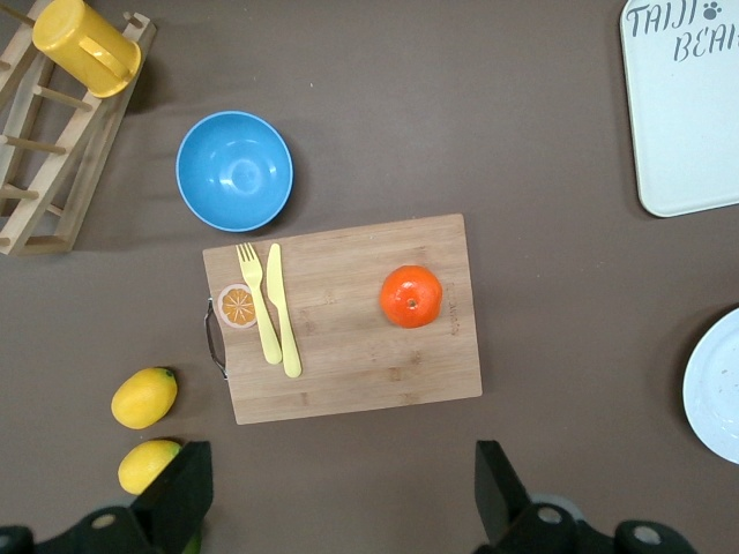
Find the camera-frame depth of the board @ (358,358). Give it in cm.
57.9 cm
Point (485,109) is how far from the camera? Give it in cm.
54.3 cm
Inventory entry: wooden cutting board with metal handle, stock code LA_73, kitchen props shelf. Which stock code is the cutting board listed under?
The cutting board is listed under stock code LA_73.
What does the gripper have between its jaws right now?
Nothing is held between the gripper's open black jaws.
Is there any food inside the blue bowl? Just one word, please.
No
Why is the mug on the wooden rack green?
The mug on the wooden rack is actually yellow, not green.
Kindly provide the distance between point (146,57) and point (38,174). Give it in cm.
19.0 cm
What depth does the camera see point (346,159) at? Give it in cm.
55.6 cm
